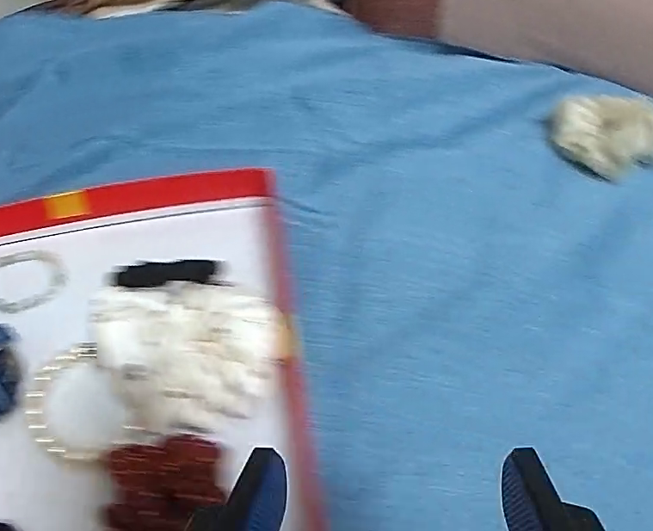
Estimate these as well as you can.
The cream scrunchie at (612,136) lies at roughly 36.4 centimetres from the camera.
From the lens, the blue cloth at (487,282) is about 29.3 centimetres away.
The red tray at (306,437) is at a depth of 21.3 centimetres.
The distance from the camera to the point at (625,461) is 21.5 centimetres.
From the viewpoint of this photo, the point at (451,108) is 42.8 centimetres away.
Relative to the camera, the point at (511,62) sits at a depth of 53.3 centimetres.
